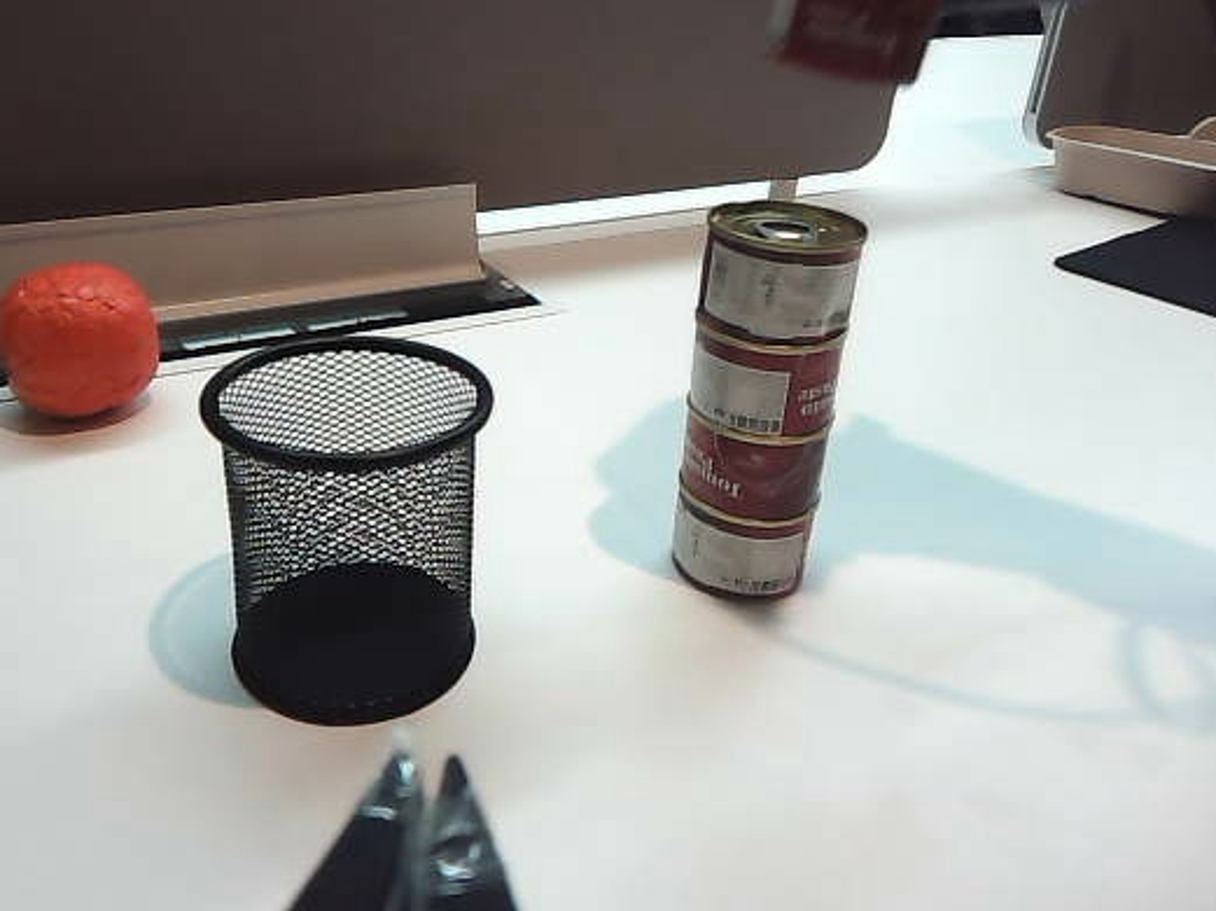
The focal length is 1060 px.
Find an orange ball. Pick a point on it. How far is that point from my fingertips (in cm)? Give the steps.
Where the fingertips would meet: at (420, 799), depth ≈ 9.5 cm
Orange ball: at (75, 325), depth ≈ 47.8 cm
Ahead = object depth − fingertip depth = 47.8 − 9.5 = 38.3 cm
Right of the fingertips ≈ -19.2 cm
Down from the fingertips ≈ -6.0 cm
Total distance = √(ahead² + right² + down²) = √(38.3² + (-19.2)² + (-6.0)²) = 43.3 cm
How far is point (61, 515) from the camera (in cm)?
43.9
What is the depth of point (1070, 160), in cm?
98.1
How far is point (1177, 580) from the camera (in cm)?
43.1
